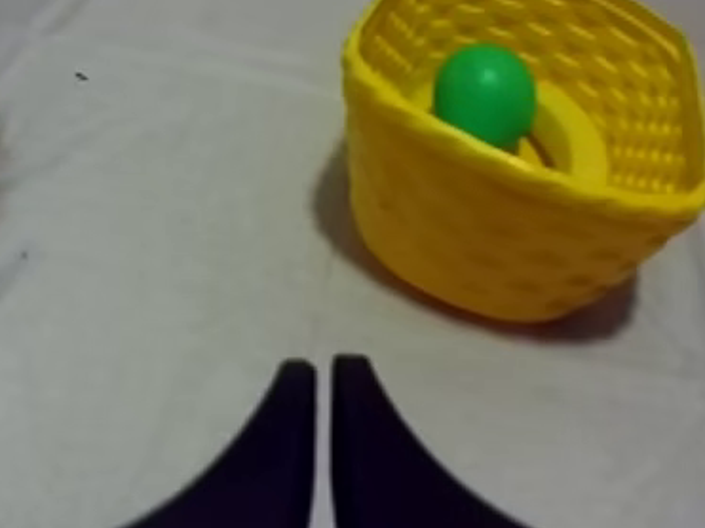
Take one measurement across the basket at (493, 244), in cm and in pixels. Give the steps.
Real span ≈ 16.2 cm
Edge pixels: (346, 44), (679, 231)
Span in the image = √((679 - 346)² + (231 - 44)²) = 382 px
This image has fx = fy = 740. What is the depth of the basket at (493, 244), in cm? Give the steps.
Distance = focal length · real span / span in the image = 740 · 16.2 / 382 = 31.4 cm
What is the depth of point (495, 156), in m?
0.27
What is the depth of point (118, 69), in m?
0.44
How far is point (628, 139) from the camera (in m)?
0.42
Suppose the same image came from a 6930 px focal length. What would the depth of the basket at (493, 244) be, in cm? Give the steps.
Distance = focal length · real span / span in the image = 6930 · 16.2 / 382 = 293.9 cm
